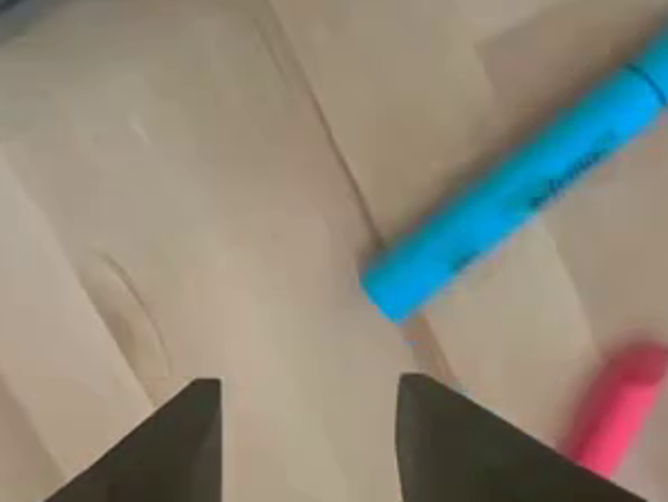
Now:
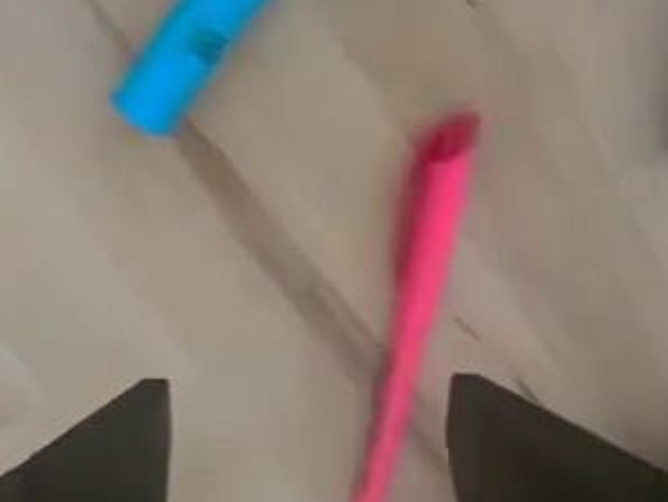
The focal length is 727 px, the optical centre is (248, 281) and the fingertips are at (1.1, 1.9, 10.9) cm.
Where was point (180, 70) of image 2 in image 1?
[430, 273]
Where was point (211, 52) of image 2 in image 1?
[461, 264]
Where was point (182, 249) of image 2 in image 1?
[378, 411]
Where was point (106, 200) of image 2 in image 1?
[320, 357]
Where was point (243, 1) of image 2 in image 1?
[504, 229]
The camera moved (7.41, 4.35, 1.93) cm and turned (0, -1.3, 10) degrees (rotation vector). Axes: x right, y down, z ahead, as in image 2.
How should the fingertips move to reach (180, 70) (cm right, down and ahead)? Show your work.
In image 1: (430, 273)
Lens distortion: small
Corrected for the turn = (430, 273) rotated by (0, 1.3, -10) degrees = (443, 240)
Shift in x = 443 - 180 = 263 px
Pixels from centre = 443 - 248 = 195 px
Depth = (focal length × move right - pixels from centre × move ahead) / shift = (727 × 7.41 - 195 × 1.93) / 263 = (5387.07 - 376.35) / 263 = 5010.72 / 263 = 19.1 cm
Right of the camera = (x - centre x) × depth / focal length = (180 - 248) × 19.1 / 727 = -1.8 cm
Down from the camera = (y - centre y) × depth / focal length = (70 - 281) × 19.1 / 727 = -5.5 cm
Offset = (right, down, depth) - fingertips = (-1.8, -5.5, 19.1) - (1.1, 1.9, 10.9) = (-2.9, -7.4, 8.2) cm
If I closed now, would that point be between the fingertips? no
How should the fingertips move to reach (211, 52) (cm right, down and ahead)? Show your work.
In image 1: (461, 264)
Lens distortion: small
Corrected for the turn = (461, 264) rotated by (0, 1.3, -10) degrees = (473, 225)
Shift in x = 473 - 211 = 262 px
Pixels from centre = 473 - 248 = 225 px
Depth = (focal length × move right - pixels from centre × move ahead) / shift = (727 × 7.41 - 225 × 1.93) / 262 = (5387.07 - 434.25) / 262 = 4952.82 / 262 = 18.9 cm
Right of the camera = (x - centre x) × depth / focal length = (211 - 248) × 18.9 / 727 = -1.0 cm
Down from the camera = (y - centre y) × depth / focal length = (52 - 281) × 18.9 / 727 = -6.0 cm
Offset = (right, down, depth) - fingertips = (-1.0, -6.0, 18.9) - (1.1, 1.9, 10.9) = (-2.1, -7.9, 8.0) cm
If I closed now, would that point be between the fingertips? no
